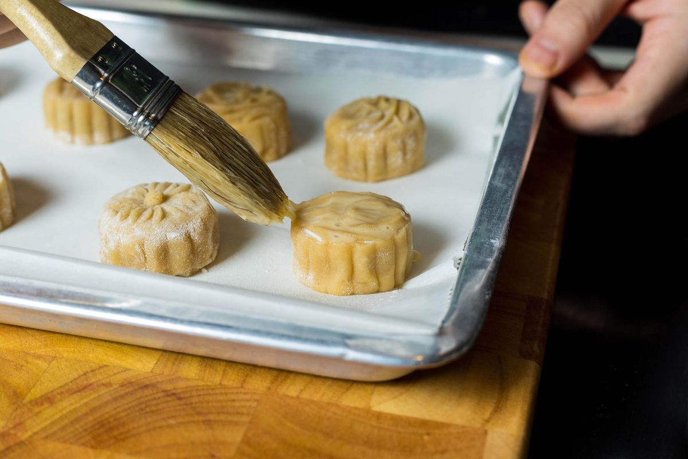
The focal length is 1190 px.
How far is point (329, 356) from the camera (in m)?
0.413
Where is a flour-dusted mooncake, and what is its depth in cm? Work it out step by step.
Pixel: (352, 244)
Edge pixels: (292, 239), (411, 246)
Size in the image = sqrt((411 - 292)**2 + (246 - 239)**2) = 119 px
True size ~ 4.9 cm
Depth = focal length * true size / size in the image = 1190 * 4.9 / 119 = 49.0 cm
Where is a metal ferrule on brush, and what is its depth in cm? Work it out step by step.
Pixel: (126, 87)
Edge pixels: (89, 59), (164, 113)
Size in the image = sqrt((164 - 89)**2 + (113 - 59)**2) = 92 px
True size ~ 3.6 cm
Depth = focal length * true size / size in the image = 1190 * 3.6 / 92 = 46.6 cm
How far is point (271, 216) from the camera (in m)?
0.485
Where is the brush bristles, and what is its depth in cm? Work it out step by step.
Pixel: (219, 161)
Edge pixels: (165, 114), (282, 217)
Size in the image = sqrt((282 - 165)**2 + (217 - 114)**2) = 156 px
True size ~ 6.2 cm
Depth = focal length * true size / size in the image = 1190 * 6.2 / 156 = 47.3 cm
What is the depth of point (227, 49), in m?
0.666
